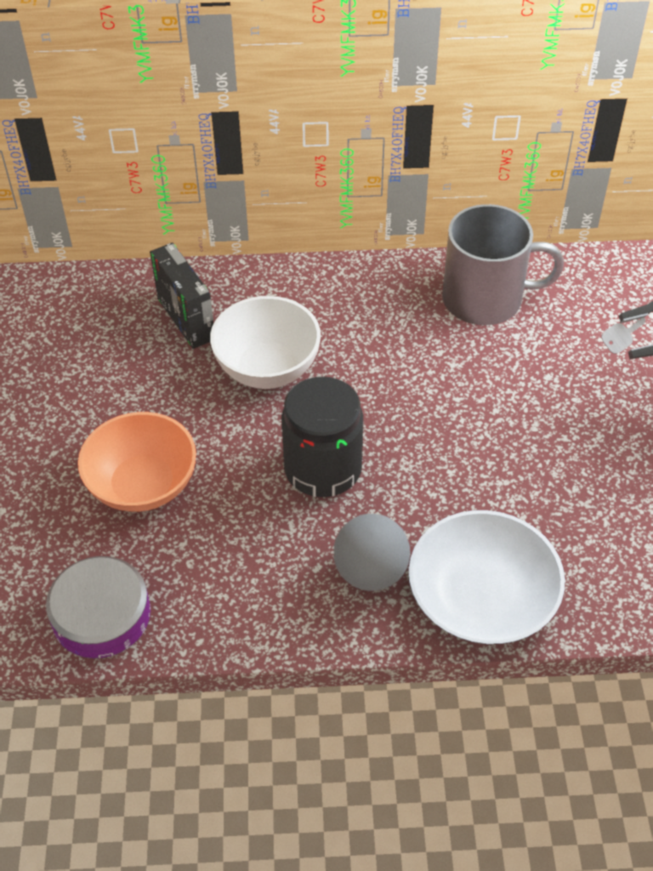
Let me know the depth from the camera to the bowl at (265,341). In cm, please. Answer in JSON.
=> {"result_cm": 121.9}
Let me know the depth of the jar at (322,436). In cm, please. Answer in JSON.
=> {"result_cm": 103.0}
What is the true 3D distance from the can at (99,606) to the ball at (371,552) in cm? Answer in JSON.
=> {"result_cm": 23.4}
